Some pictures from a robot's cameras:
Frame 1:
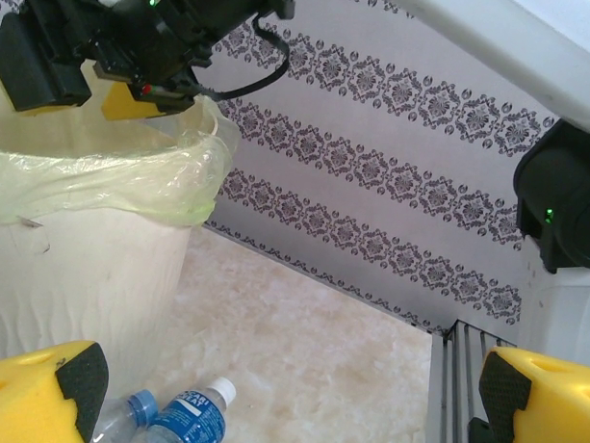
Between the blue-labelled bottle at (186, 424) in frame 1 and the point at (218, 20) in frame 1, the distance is 0.328 m.
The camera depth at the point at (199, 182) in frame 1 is 0.291 m.
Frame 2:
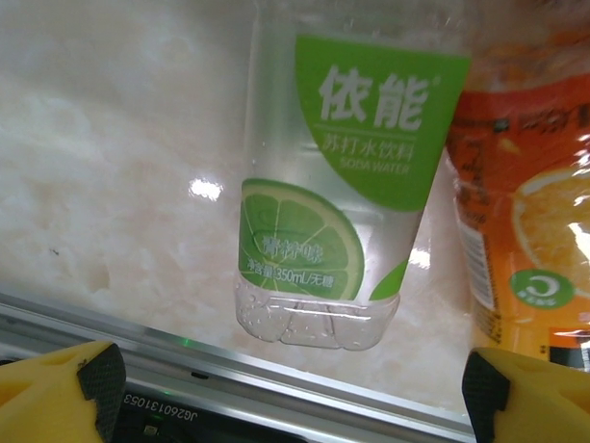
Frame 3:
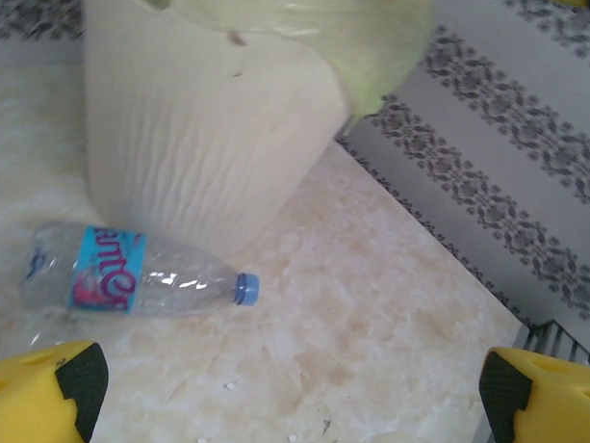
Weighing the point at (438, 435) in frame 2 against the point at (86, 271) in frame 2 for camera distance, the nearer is the point at (86, 271) in frame 2.
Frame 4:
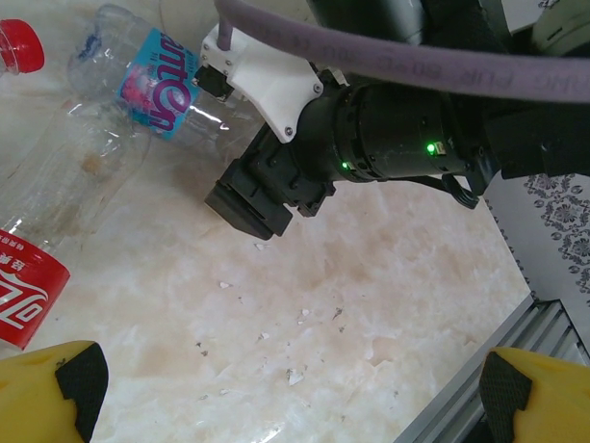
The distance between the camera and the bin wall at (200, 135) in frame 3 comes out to 0.274 m.
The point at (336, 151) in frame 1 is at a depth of 0.663 m.
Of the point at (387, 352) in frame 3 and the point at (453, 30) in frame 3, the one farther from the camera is the point at (453, 30) in frame 3.
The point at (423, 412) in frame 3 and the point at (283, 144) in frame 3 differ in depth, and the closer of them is the point at (283, 144) in frame 3.
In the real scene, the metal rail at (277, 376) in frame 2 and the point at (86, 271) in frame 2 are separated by 0.116 m, point to point.
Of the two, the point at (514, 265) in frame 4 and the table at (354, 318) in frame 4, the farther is the point at (514, 265) in frame 4.
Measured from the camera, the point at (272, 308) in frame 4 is 0.327 m away.
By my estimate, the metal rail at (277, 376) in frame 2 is 0.211 m from the camera.
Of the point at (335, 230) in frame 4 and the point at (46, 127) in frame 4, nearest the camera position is the point at (46, 127) in frame 4.
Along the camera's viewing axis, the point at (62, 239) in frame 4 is 0.252 m out.
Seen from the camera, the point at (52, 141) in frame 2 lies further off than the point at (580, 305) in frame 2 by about 0.046 m.
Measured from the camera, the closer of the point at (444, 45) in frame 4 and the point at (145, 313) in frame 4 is the point at (444, 45) in frame 4.
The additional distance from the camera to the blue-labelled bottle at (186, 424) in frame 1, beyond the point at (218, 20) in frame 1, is 0.101 m.
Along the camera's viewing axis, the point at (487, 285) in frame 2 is 0.128 m out.
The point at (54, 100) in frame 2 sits 0.150 m from the camera.
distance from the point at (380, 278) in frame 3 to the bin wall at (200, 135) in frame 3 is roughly 0.340 m
